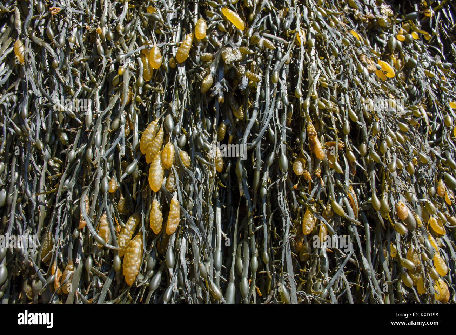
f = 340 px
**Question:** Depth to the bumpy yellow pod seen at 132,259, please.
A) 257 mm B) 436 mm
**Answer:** A

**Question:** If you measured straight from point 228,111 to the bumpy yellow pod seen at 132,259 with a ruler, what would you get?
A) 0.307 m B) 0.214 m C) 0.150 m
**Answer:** C

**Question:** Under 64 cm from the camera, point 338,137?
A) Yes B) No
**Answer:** A

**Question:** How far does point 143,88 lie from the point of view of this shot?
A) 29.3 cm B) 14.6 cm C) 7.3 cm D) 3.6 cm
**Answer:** A

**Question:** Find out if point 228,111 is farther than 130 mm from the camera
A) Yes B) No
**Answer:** A

